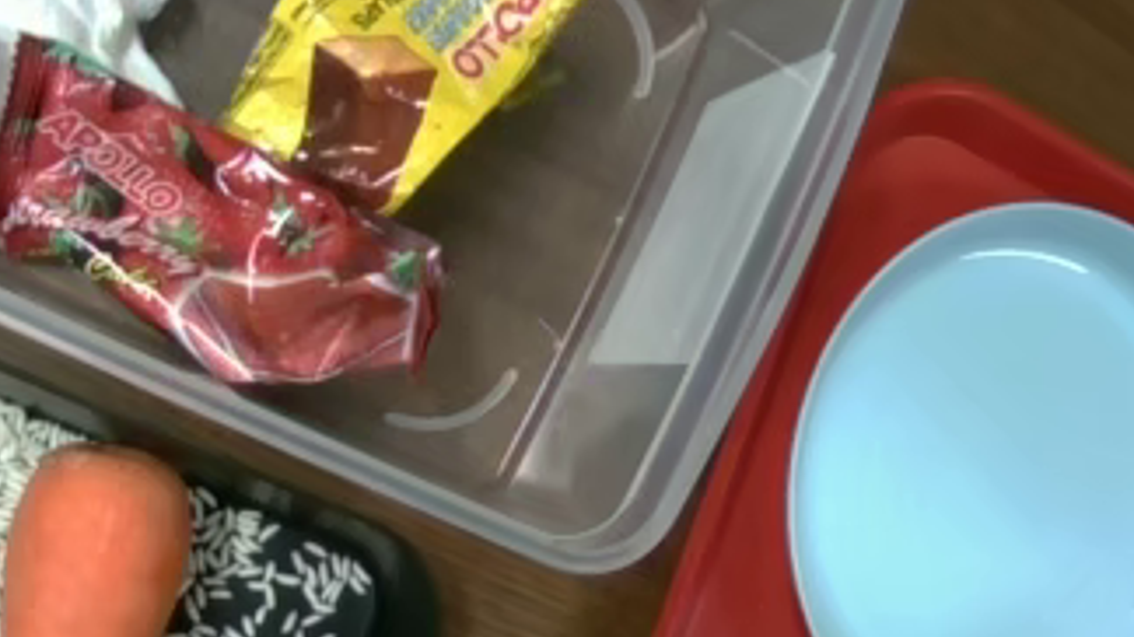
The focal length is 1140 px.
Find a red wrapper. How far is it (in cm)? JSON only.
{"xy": [281, 278], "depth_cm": 26.2}
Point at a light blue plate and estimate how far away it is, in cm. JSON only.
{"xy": [1034, 467], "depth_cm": 36.8}
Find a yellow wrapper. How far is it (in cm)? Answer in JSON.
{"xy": [421, 15], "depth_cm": 27.8}
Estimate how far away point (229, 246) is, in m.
0.265
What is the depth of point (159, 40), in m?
0.291
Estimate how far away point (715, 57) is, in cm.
32.8
